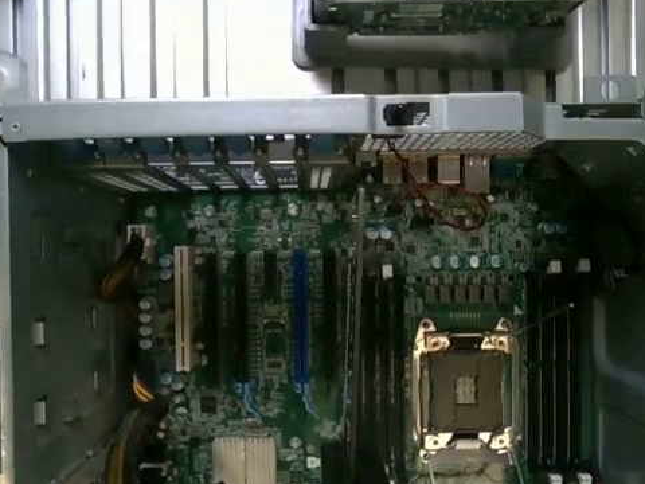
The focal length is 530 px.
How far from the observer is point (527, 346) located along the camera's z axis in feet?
1.240

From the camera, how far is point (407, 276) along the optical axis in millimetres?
378

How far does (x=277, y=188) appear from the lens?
377 mm

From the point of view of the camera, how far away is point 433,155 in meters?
0.357

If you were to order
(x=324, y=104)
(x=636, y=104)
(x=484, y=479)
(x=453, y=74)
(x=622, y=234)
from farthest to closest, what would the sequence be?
(x=453, y=74)
(x=484, y=479)
(x=622, y=234)
(x=636, y=104)
(x=324, y=104)

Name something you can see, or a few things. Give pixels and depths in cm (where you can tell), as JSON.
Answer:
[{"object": "processor socket", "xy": [466, 386], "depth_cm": 37.4}, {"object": "ram", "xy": [359, 332]}]

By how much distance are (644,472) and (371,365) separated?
0.180 metres

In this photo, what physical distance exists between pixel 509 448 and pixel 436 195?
0.188 metres

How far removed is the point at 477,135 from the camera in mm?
253

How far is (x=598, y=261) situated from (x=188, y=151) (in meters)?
0.288

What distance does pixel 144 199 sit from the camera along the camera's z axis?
374 millimetres

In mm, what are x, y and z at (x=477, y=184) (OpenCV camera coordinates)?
(102, -37, 352)

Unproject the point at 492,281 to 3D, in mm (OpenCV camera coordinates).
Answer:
(121, 29, 380)

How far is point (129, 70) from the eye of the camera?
0.393 m

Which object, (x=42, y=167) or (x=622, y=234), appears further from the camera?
(x=622, y=234)

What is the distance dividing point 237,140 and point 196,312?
0.159 m

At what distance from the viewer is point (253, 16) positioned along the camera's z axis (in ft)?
1.305
